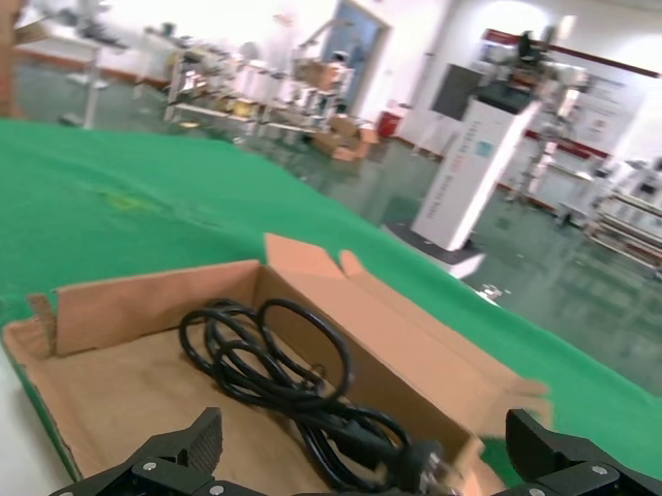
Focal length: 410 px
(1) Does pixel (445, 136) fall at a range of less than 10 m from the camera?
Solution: yes
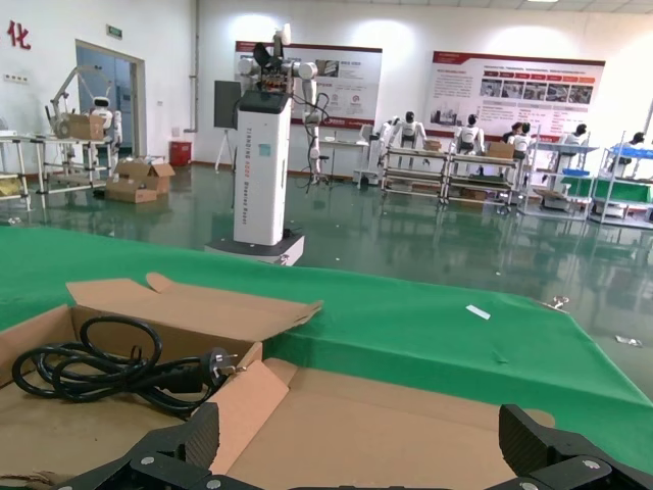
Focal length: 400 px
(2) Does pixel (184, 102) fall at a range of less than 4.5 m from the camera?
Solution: no
